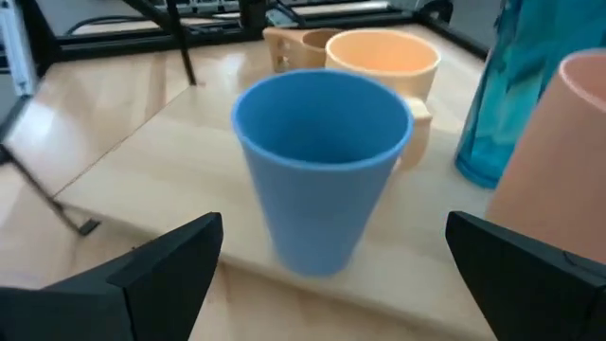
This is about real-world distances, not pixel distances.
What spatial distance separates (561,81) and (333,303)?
18.5 centimetres

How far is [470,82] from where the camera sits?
47.8cm

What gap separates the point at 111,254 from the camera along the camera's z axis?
25.3 centimetres

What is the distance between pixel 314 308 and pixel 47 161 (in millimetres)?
332

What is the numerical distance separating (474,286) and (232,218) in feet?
0.564

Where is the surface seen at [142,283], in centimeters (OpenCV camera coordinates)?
(-3.4, 2.3, 6.3)

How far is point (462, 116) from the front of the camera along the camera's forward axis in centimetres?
41.1

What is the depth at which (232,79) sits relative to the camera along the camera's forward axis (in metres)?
0.481

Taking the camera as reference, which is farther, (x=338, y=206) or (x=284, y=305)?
(x=284, y=305)

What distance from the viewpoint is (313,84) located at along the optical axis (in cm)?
17.7

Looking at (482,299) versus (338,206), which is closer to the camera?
(482,299)

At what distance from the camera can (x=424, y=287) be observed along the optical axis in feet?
0.621

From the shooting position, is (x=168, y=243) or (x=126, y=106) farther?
(x=126, y=106)

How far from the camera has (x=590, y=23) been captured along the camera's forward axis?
0.536 ft

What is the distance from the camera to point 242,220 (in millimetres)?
226

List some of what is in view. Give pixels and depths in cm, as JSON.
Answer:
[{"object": "blue cup", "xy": [322, 170], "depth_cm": 11.9}]

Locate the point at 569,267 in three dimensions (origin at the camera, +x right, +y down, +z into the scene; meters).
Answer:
(0.056, 0.020, 0.064)

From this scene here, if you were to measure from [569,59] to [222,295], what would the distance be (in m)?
0.244
